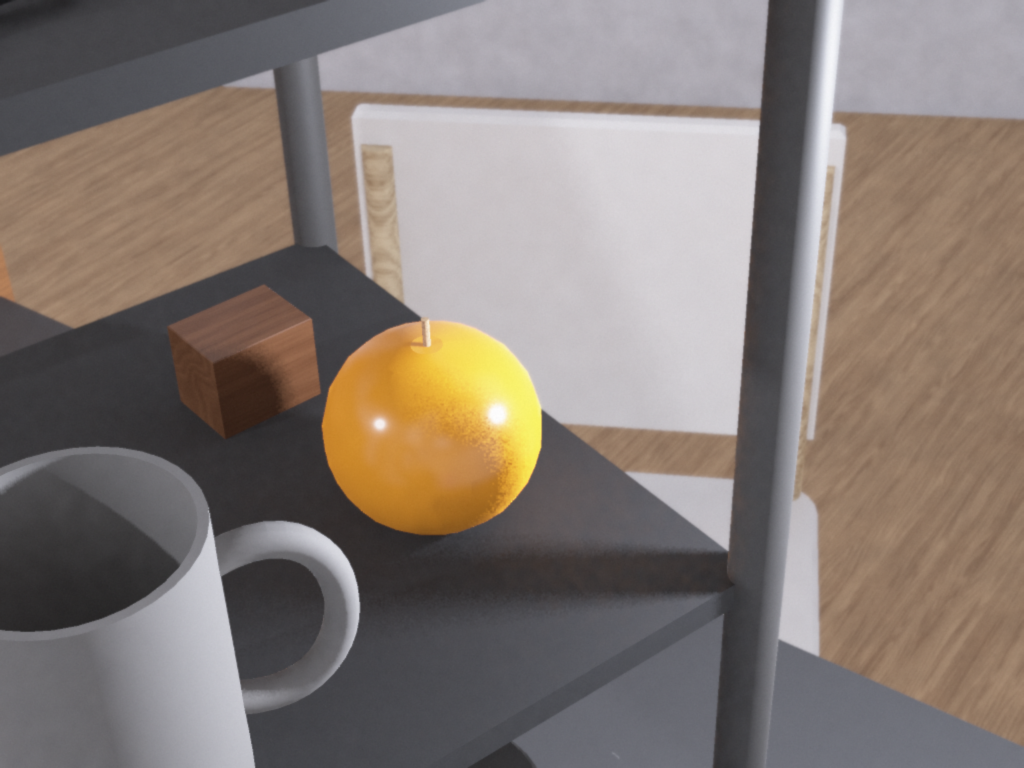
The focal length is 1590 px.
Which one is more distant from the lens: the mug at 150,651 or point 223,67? The mug at 150,651
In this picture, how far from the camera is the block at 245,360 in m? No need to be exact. Approx. 0.6 m
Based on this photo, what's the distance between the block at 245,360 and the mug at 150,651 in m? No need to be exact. Approx. 0.2 m
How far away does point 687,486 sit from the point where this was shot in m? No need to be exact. Approx. 1.6 m
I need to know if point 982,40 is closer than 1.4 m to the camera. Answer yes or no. No
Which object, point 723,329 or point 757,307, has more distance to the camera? Point 723,329
